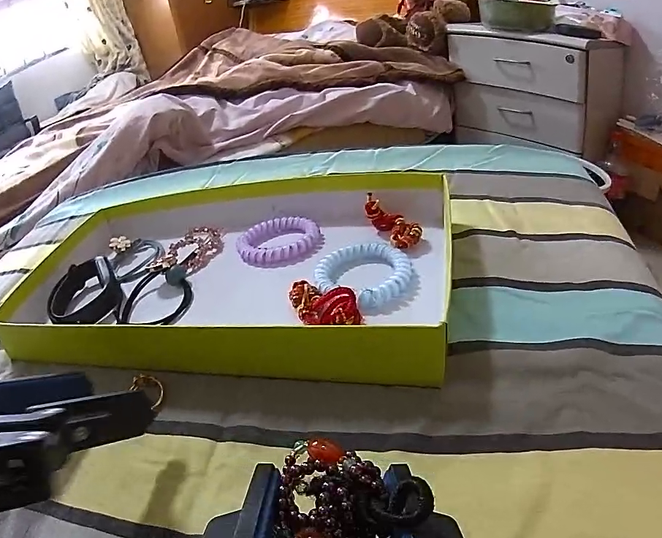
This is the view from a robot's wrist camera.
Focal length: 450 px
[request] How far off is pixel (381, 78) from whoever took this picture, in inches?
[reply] 43.4 in
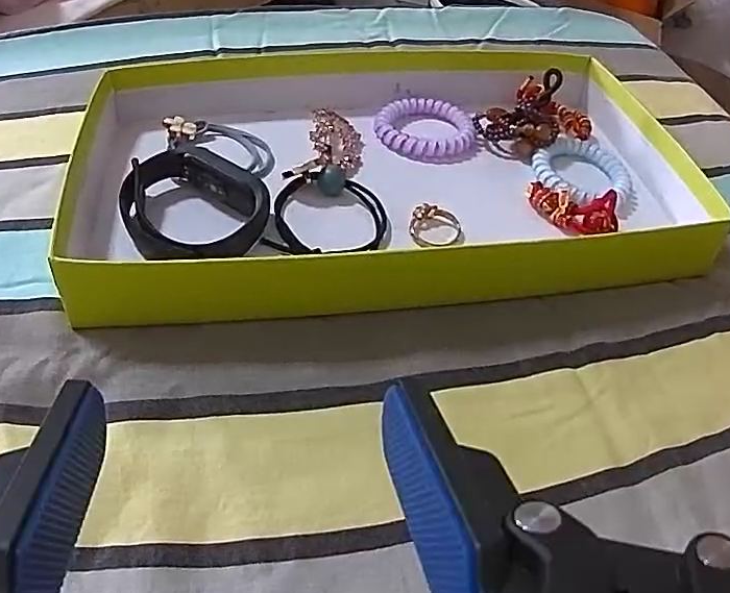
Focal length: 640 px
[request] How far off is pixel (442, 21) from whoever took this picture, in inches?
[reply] 16.9 in
